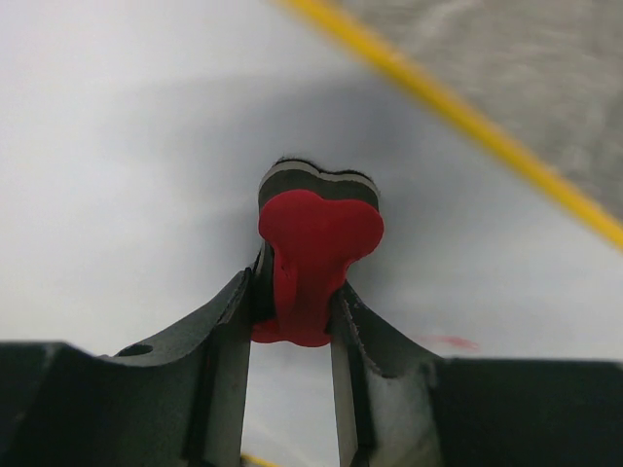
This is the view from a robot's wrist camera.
[request] Find the difference in distance from the camera, the surface at (272, 220) versus the surface at (470, 410). I need it in mm.
[reply] Approximately 75 mm.
[request] The surface at (561, 14) is how far from the camera (mm)?
[reply] Approximately 341 mm.
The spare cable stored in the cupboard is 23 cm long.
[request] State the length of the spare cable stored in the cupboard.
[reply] 23 cm
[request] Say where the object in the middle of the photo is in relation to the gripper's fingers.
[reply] between the fingertips
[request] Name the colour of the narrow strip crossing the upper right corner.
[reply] yellow
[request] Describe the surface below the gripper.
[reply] a smooth, pale surface
[request] What's the range from the camera to the red-and-black eraser at (316, 243) (mm)?
[reply] Approximately 109 mm.
[request] What is the distance between the camera and the surface at (390, 354) (mm)?
[reply] Approximately 73 mm.
